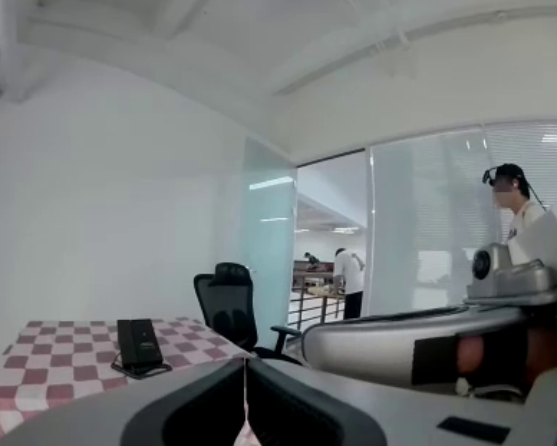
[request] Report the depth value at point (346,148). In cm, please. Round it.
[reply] 237
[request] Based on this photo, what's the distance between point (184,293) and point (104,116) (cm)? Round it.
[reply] 151
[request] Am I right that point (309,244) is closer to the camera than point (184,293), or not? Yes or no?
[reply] no
